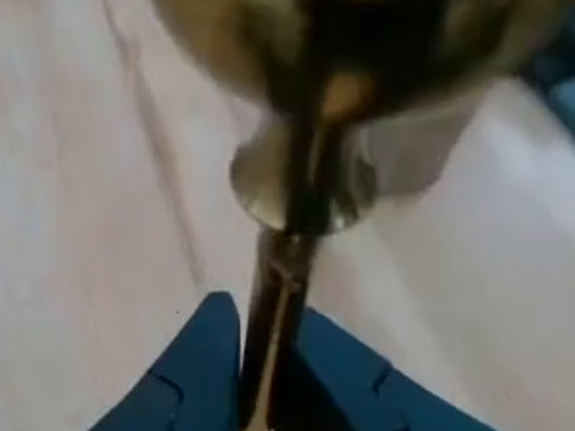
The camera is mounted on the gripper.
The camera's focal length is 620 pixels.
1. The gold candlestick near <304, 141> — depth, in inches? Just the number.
2.5
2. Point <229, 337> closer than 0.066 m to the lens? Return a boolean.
false
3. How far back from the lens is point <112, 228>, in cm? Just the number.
27.7
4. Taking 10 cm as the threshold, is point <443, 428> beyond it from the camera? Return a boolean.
false
